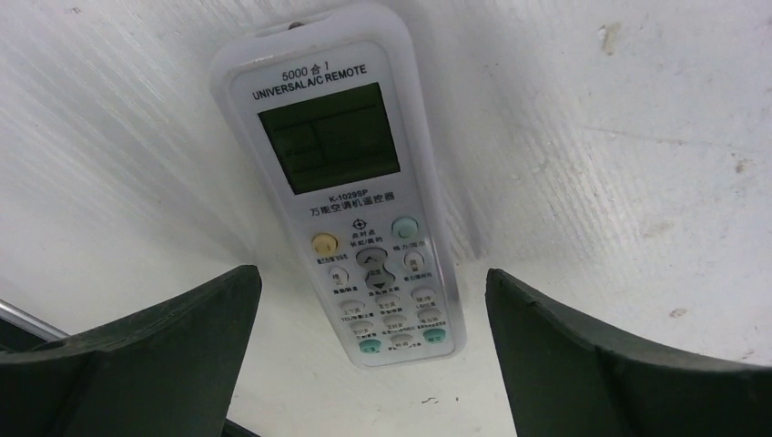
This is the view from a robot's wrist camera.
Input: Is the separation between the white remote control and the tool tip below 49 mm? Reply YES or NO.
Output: NO
